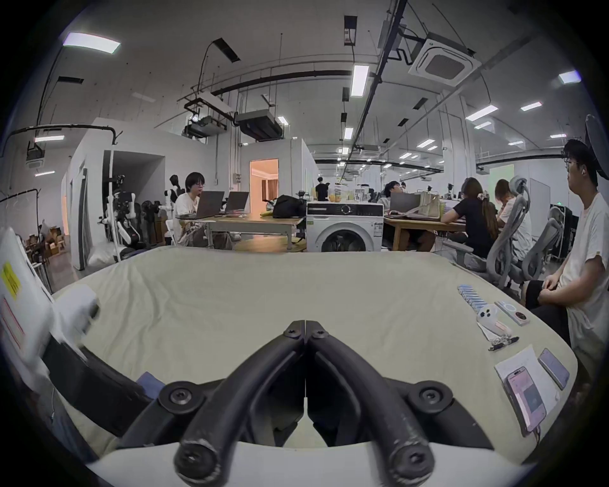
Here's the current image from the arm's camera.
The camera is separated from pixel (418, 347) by 29.4 cm.
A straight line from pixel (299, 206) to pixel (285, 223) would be 23.4 cm long.
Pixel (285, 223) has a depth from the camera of 114.6 cm.
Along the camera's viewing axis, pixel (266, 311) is 45.5 cm out.
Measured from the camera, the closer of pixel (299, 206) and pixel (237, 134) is pixel (299, 206).
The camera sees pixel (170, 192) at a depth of 293.4 cm.
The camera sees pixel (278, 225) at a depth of 119.3 cm.
